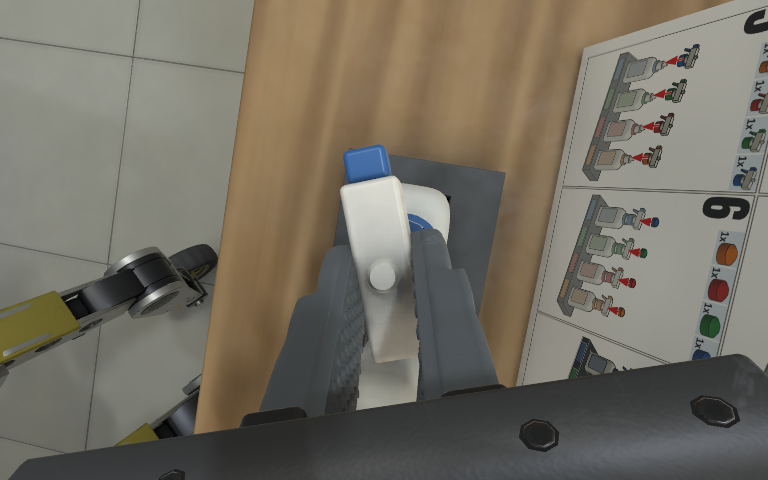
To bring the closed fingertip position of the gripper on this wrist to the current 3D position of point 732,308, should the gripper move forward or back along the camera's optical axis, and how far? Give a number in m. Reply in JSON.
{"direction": "forward", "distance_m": 0.078}

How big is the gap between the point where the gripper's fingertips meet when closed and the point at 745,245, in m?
0.202

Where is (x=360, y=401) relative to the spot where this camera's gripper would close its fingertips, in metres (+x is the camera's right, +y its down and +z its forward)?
(-0.014, 0.080, 0.085)

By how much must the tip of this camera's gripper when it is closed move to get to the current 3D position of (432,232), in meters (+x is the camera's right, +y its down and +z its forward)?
(0.014, -0.010, -0.011)

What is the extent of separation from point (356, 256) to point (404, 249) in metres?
0.015

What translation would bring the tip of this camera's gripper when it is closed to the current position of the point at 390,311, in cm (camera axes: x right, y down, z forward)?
(0.1, 1.5, -1.4)

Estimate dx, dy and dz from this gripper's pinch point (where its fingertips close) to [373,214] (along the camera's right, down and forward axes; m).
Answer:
(-0.005, -0.016, -0.015)

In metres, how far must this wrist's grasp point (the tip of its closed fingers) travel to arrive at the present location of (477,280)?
0.195

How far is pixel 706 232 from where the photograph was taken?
0.246 meters

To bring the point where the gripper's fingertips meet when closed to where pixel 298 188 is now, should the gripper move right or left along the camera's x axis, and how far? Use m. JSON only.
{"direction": "left", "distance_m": 0.076}

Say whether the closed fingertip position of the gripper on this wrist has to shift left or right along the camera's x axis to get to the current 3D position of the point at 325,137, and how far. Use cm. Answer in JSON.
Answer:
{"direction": "left", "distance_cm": 5.1}

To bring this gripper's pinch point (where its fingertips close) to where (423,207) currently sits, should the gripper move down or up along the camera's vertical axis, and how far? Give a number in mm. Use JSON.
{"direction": "up", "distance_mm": 24}

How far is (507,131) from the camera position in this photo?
0.359 metres

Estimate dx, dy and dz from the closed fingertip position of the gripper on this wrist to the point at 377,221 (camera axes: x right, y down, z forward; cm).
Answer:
(-0.3, -1.3, -1.5)

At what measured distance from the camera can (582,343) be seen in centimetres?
31.1

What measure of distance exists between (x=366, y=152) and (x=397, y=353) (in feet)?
0.211

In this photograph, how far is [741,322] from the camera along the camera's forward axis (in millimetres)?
226

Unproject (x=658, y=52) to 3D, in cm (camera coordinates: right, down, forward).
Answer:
(17.9, -12.2, 28.6)

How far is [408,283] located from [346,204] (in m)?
0.031

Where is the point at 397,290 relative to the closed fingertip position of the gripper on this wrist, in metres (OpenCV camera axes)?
(0.003, 0.008, -0.015)
